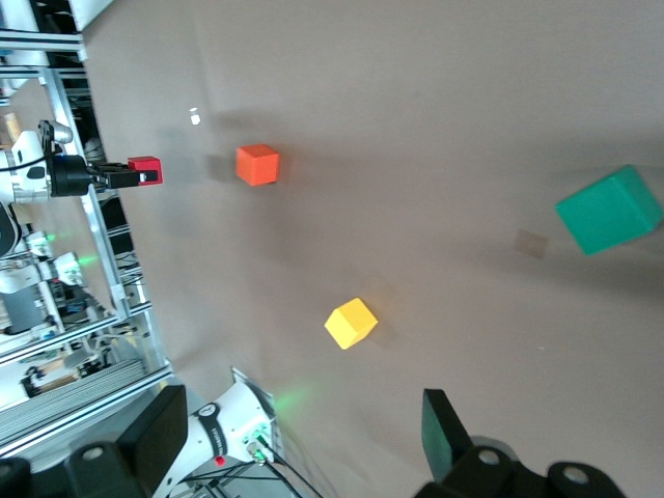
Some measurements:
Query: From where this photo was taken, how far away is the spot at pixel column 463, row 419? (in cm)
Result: 53.6 centimeters
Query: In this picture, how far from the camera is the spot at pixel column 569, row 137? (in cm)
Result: 34.8 centimeters
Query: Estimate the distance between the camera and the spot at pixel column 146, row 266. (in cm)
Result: 139.0 centimeters
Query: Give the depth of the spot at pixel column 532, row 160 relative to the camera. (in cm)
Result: 37.5 centimeters
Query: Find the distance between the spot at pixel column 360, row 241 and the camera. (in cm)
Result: 57.8 centimeters
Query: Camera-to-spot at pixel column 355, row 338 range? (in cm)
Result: 59.4 centimeters
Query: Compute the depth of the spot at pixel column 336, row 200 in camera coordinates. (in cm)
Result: 58.9 centimeters
